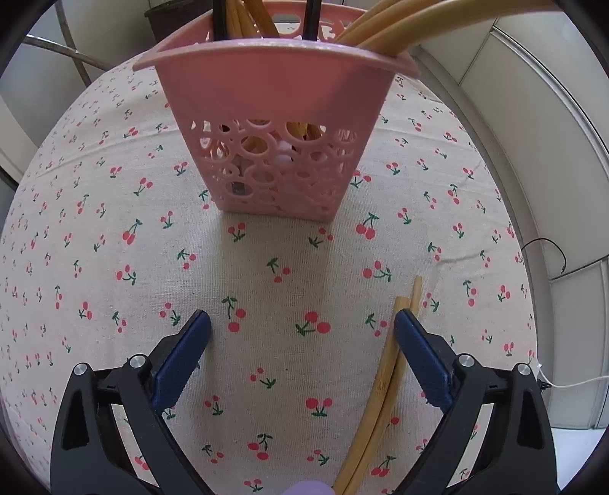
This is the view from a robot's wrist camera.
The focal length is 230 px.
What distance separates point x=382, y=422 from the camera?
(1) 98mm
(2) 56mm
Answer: 1
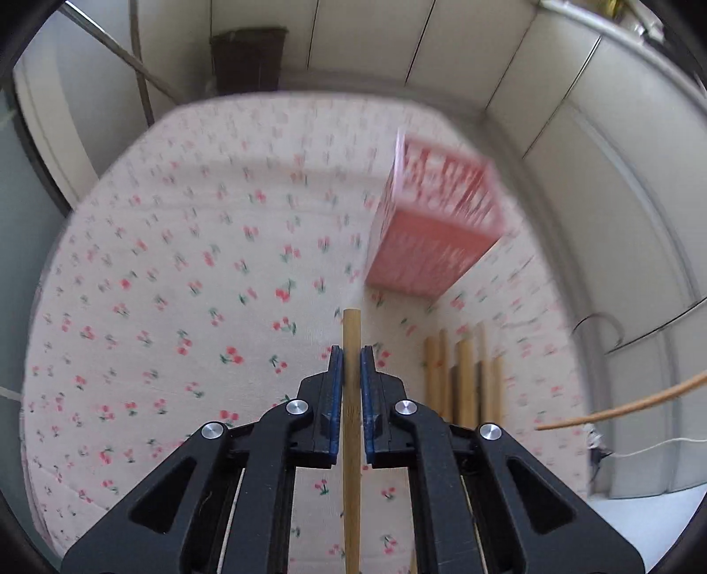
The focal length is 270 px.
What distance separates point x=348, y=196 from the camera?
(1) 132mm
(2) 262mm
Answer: 2
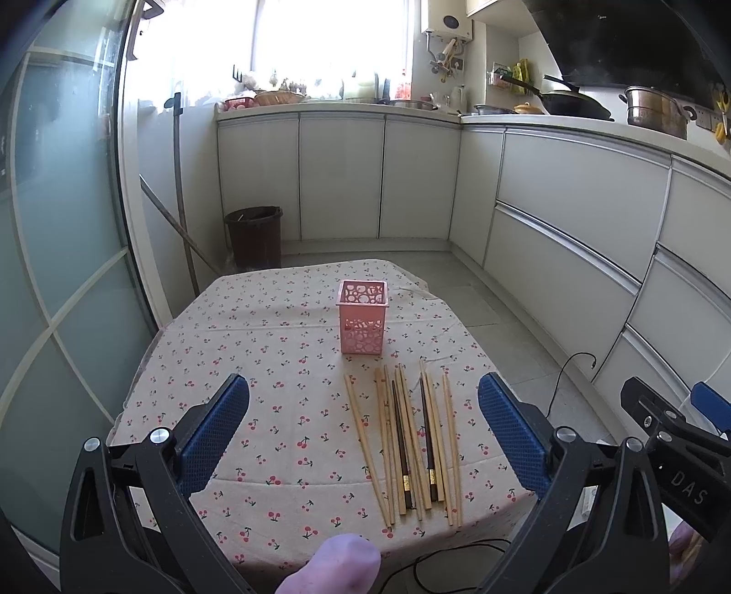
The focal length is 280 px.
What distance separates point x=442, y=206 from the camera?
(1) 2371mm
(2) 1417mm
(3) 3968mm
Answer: 2
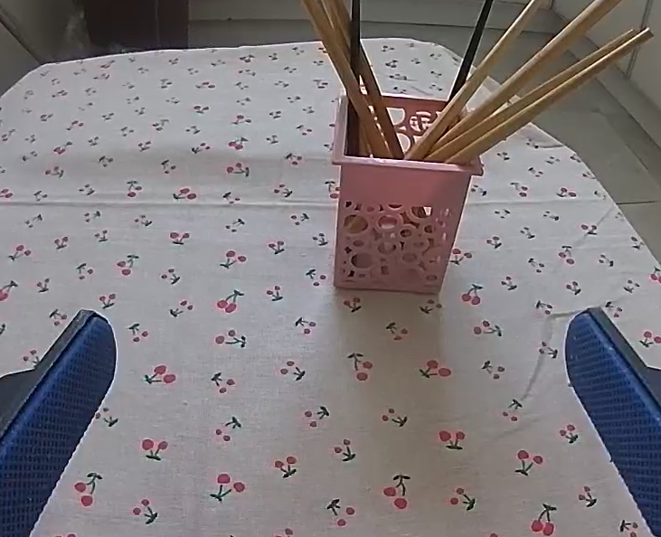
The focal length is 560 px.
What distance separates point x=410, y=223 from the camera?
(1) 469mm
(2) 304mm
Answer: 2
